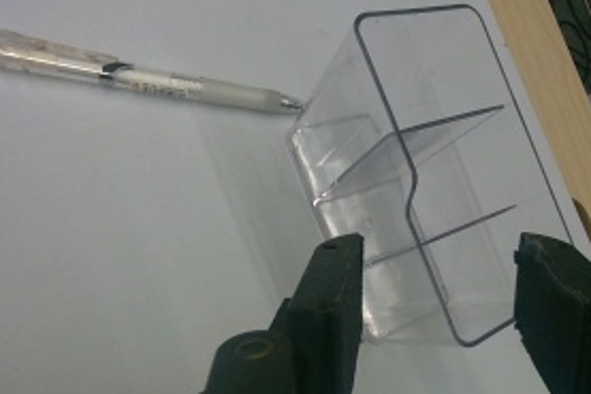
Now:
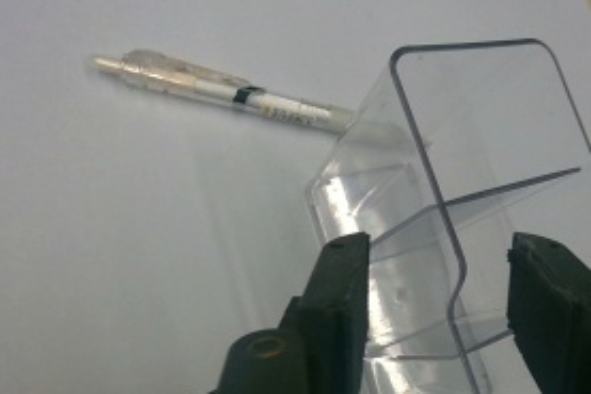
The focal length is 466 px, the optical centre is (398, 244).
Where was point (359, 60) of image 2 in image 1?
[234, 30]
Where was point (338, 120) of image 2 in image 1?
[213, 91]
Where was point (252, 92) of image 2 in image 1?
[118, 68]
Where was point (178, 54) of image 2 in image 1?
[38, 32]
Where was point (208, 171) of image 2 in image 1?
[81, 147]
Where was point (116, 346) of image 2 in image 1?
[0, 317]
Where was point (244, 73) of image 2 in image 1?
[112, 49]
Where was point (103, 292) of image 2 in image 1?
out of view
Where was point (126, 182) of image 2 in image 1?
out of view
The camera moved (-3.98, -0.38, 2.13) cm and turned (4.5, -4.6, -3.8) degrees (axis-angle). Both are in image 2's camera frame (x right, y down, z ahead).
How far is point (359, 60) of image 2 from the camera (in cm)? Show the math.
Match in image 1: (234, 30)
Lens distortion: small
Without the rotation = (234, 30) rotated by (-4.5, 4.6, 3.8) degrees = (292, 69)
Parallax in x = 292 - 359 = -67 px
Pixels from centre = 292 - 398 = -106 px
Depth = (focal length * move right - pixels from centre * move ahead) / parallax = (466 * (-3.98) - (-106) * 2.13) / (-67) = (-1854.68 - (-225.78)) / (-67) = -1628.9 / (-67) = 24.3 cm
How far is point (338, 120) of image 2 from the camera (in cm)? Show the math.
Match in image 1: (213, 91)
Lens distortion: small
Without the rotation = (213, 91) rotated by (-4.5, 4.6, 3.8) degrees = (267, 124)
Parallax in x = 267 - 338 = -71 px
Pixels from centre = 267 - 398 = -131 px
Depth = (focal length * move right - pixels from centre * move ahead) / parallax = (466 * (-3.98) - (-131) * 2.13) / (-71) = (-1854.68 - (-279.03)) / (-71) = -1575.65 / (-71) = 22.2 cm
